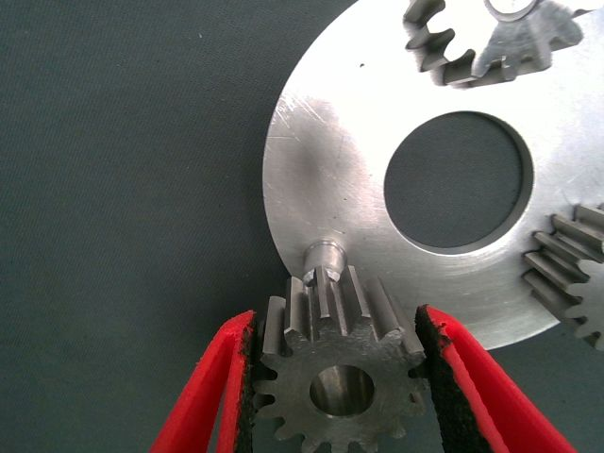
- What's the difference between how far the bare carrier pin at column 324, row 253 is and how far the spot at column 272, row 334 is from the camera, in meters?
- 0.04 m
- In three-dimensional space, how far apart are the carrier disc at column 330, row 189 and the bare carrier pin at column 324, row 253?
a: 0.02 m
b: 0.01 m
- a: 0.02 m
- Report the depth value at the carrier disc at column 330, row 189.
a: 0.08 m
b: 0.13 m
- b: 0.13 m
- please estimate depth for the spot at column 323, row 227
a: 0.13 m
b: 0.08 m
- a: 0.13 m
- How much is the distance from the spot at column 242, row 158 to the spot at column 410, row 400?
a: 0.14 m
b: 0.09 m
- b: 0.09 m
